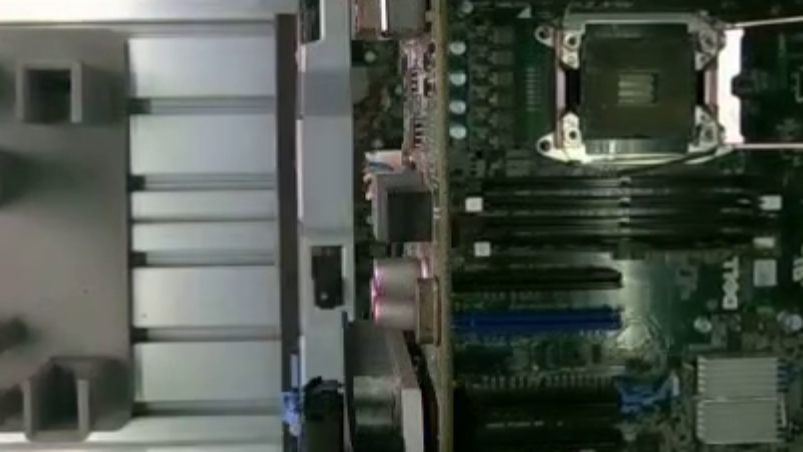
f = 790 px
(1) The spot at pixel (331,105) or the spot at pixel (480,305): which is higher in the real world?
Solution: the spot at pixel (331,105)
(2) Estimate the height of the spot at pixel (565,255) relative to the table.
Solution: 1.7 centimetres
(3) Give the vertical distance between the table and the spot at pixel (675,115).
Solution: 1.8 centimetres
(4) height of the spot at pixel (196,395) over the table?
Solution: 0.0 centimetres
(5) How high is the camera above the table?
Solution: 40.9 centimetres
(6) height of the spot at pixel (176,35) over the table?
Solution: 0.0 centimetres
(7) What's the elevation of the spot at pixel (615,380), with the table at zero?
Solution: 1.6 centimetres
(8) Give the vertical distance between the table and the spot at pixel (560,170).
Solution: 1.6 centimetres
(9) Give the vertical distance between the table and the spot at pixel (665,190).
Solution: 1.6 centimetres
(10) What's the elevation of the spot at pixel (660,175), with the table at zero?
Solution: 1.6 centimetres
